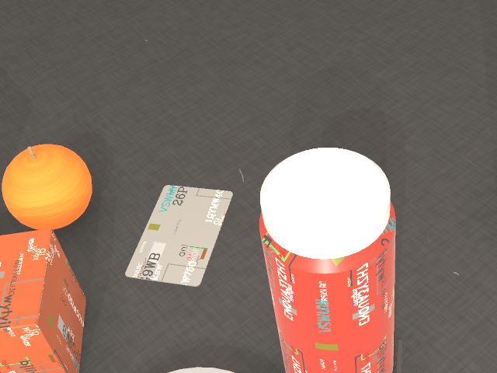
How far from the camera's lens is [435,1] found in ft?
2.235

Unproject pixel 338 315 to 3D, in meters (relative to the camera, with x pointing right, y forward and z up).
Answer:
(0.042, 0.347, -0.060)

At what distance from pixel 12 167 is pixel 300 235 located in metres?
0.276

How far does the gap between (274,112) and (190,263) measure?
6.32 inches

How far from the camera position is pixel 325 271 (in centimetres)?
32.4

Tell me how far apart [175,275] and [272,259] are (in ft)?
0.568

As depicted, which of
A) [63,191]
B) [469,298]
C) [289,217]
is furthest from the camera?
[63,191]

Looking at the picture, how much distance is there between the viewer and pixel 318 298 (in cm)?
33.8

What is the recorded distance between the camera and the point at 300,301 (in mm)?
346

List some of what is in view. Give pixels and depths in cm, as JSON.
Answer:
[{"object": "card", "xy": [180, 235], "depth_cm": 52.3}]

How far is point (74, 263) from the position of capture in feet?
1.704

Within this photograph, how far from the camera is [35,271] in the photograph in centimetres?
42.2

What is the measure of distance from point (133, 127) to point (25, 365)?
0.244 meters

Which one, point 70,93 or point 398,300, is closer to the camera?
point 398,300

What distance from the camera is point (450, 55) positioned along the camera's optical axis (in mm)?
624

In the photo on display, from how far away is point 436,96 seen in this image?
1.938 ft

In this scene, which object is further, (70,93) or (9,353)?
(70,93)

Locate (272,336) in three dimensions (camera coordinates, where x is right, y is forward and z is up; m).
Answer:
(0.015, 0.458, -0.091)
